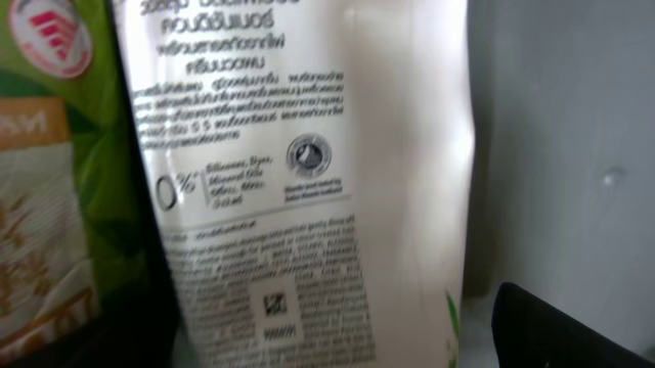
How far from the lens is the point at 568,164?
0.090 meters

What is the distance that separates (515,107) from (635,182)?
42mm

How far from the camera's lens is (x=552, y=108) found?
0.282 ft

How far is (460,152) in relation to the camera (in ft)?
0.247

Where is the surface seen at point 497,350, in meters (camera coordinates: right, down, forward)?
(0.043, 0.042, 0.084)

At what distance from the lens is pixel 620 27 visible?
8.0 cm

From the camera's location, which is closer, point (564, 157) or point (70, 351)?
point (70, 351)

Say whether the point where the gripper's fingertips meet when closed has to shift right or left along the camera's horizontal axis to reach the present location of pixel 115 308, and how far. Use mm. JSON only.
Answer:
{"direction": "left", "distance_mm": 46}

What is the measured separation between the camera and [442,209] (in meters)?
0.073

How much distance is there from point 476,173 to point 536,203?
0.020 metres

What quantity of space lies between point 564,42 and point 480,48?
0.82 inches

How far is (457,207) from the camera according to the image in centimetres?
7.4

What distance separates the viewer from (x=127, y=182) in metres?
0.072

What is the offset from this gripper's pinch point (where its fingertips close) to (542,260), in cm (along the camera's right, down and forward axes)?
(6.4, -1.2, 0.2)

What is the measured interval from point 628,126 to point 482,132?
0.039m

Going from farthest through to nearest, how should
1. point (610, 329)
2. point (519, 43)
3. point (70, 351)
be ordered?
point (610, 329)
point (519, 43)
point (70, 351)

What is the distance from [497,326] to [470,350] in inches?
1.11

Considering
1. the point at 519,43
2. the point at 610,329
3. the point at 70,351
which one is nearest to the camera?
the point at 70,351

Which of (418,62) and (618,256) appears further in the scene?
(618,256)

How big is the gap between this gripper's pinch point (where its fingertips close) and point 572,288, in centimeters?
7.5

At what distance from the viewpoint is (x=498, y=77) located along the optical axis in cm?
8.4

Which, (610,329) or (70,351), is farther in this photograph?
(610,329)

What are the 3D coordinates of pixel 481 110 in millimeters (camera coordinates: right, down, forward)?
(40, -19, 86)

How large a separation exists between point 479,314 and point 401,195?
0.058m

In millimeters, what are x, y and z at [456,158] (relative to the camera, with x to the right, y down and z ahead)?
(29, -6, 75)

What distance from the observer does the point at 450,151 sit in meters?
0.075
